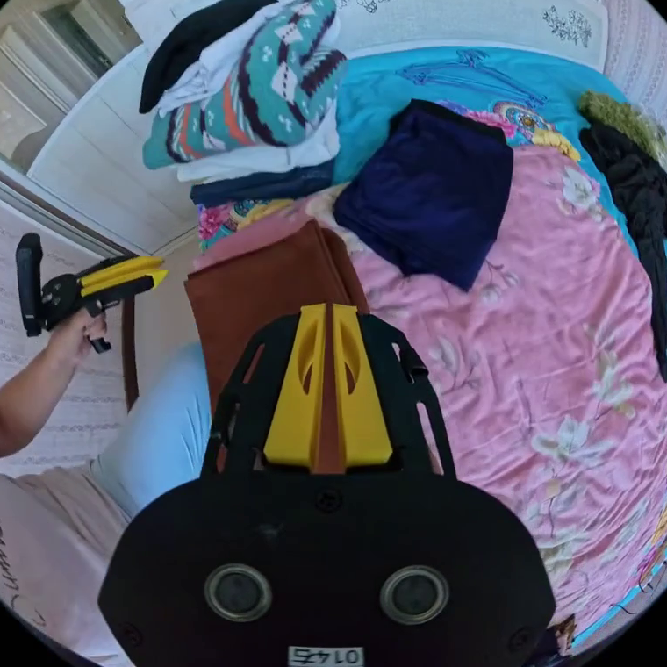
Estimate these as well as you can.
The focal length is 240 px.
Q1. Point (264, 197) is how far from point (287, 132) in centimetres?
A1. 21.7 cm

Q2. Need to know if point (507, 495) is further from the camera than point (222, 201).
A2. Nope

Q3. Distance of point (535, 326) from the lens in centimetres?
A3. 28.7 cm

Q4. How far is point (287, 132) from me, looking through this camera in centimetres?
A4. 23.5 cm

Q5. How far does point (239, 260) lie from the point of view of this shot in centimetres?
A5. 34.6 cm

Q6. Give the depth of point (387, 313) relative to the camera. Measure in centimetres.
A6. 34.6 cm

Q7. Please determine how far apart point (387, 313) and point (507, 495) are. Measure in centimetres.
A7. 34.3 cm

